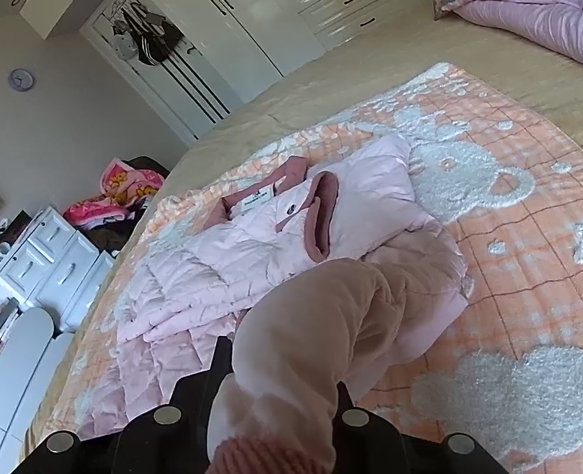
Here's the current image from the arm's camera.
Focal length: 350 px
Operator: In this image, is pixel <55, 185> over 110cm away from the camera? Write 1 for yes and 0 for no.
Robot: 1
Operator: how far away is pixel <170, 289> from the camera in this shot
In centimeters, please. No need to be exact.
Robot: 48cm
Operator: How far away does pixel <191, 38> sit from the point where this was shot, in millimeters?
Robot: 2382mm
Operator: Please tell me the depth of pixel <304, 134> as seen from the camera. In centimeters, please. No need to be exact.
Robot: 79cm
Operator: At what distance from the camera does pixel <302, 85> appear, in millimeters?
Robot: 1329mm
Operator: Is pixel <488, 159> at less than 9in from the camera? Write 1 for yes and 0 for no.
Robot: 0
